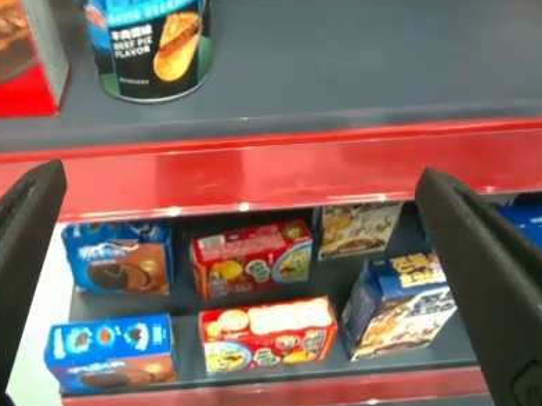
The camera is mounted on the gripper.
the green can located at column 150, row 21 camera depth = 21.1 centimeters
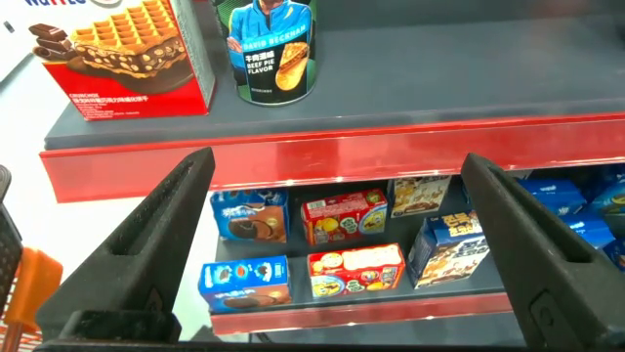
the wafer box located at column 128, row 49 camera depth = 20.3 centimeters
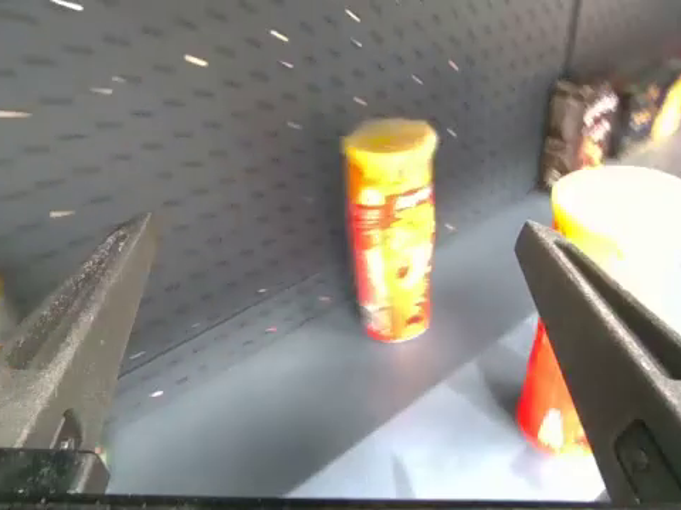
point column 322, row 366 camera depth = 45.7 centimeters
